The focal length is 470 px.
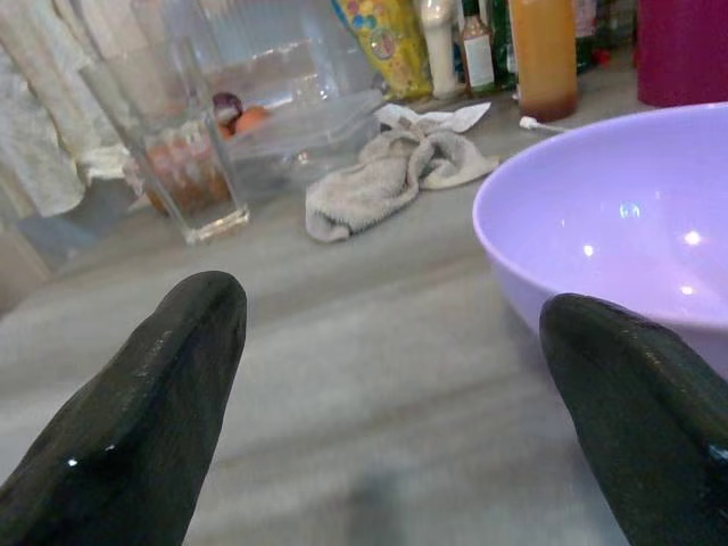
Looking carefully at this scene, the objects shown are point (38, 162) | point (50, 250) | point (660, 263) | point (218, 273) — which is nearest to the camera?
point (218, 273)

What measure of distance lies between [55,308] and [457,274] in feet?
1.042

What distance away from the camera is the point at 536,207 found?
196 millimetres

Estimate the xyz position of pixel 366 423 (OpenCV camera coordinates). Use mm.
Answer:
(1, 60, 181)

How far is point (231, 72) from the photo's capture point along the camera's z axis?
55.2 centimetres

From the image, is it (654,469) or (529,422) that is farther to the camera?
(529,422)

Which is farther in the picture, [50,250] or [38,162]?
[50,250]

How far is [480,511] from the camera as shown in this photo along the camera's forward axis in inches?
5.52

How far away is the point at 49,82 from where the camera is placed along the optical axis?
618mm

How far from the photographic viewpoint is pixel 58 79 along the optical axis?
61.6cm

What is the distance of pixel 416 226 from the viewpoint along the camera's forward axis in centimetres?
30.7

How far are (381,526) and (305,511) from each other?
0.028 m

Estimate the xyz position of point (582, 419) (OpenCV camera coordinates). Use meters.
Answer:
(0.041, 0.028, 0.085)

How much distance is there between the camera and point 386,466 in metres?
0.162

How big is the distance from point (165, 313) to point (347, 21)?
55.2 centimetres

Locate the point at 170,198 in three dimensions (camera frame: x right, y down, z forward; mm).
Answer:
(-159, -59, 374)

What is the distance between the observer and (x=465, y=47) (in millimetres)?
494

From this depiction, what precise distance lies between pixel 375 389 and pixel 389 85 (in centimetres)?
46.4

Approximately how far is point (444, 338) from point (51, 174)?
70.3cm

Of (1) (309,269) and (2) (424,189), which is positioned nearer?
(1) (309,269)

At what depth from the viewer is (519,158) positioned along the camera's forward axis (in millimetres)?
198

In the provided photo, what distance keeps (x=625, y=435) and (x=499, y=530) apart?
81 millimetres

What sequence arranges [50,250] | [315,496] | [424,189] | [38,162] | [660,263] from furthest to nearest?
1. [50,250]
2. [38,162]
3. [424,189]
4. [660,263]
5. [315,496]
